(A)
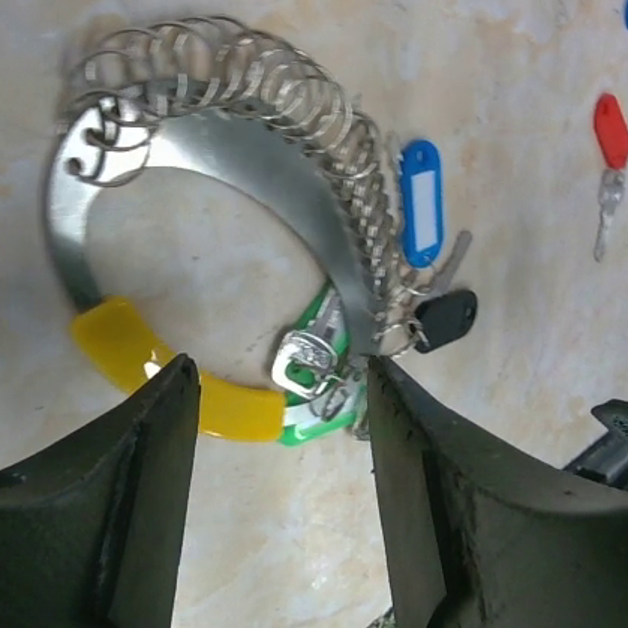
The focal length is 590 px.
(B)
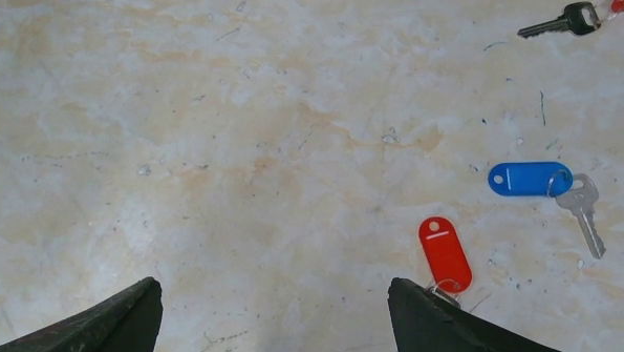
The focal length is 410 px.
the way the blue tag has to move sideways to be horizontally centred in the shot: left.
